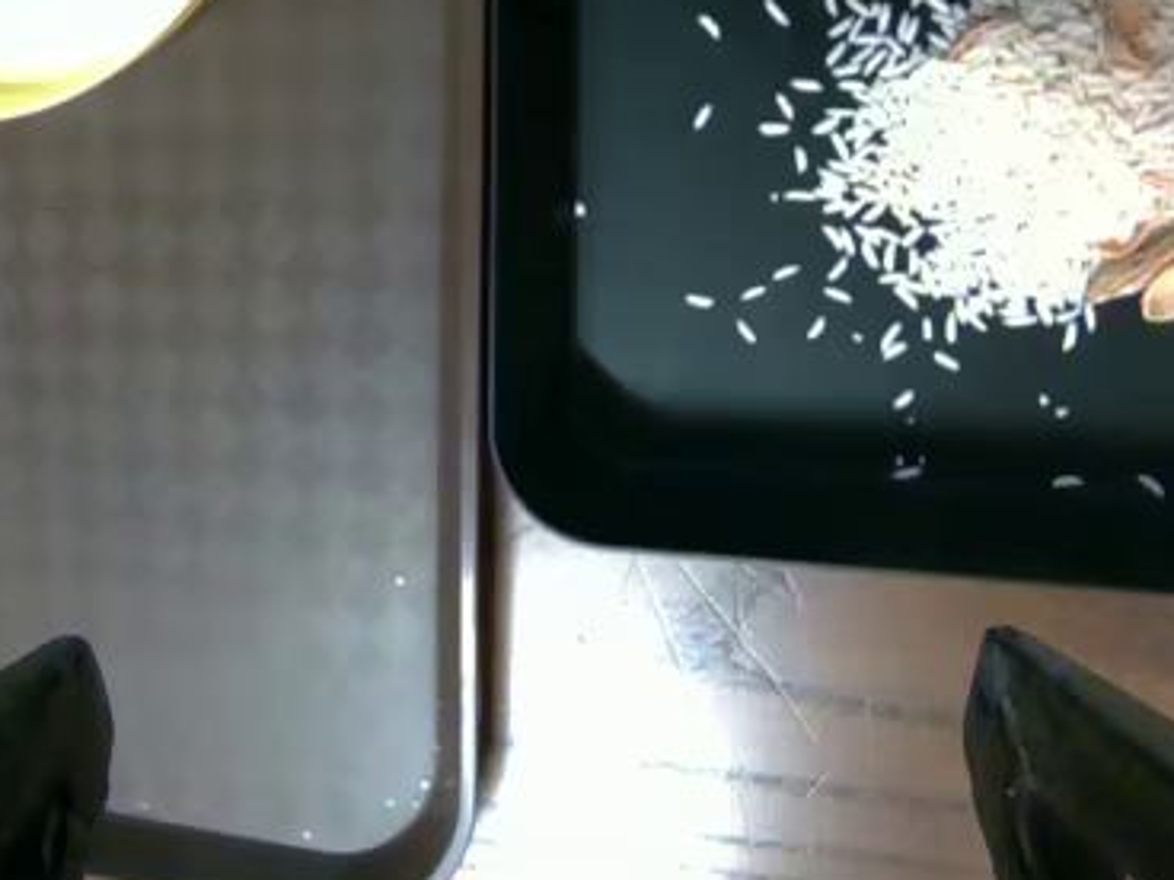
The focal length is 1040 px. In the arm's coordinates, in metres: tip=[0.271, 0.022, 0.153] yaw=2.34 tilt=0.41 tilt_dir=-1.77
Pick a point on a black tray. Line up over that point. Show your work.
Black tray: at (693, 441)
Where the gripper would land: (682, 429)
Offset right in the image ≈ 0.003 m
Offset up in the image ≈ -0.003 m
Image right, in the arm's axes = (cos(yaw), sin(yaw)) = (cos(2.34), sin(2.34)) = (-0.696, 0.718)
Image up, in the arm's axes = (-sin(yaw), cos(yaw)) = (-0.718, -0.696)
Move = offset right · image right + offset up · image up = 0.003 · (-0.696, 0.718) + (-0.003) · (-0.718, -0.696) = (0.000, 0.004) m
Target = tip + move = (0.271, 0.022) + (0.000, 0.004) = (0.271, 0.026) m
Distance to move = √(0.000² + 0.004²) = 0.004 m
Lined up already (within 0.02 m)? 0.004 < 0.02, so yes
